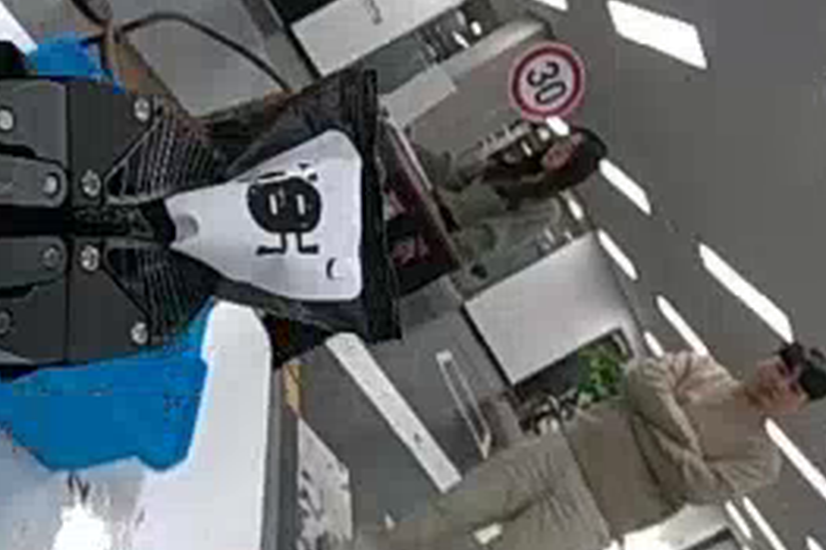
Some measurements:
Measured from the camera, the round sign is 13 feet away.
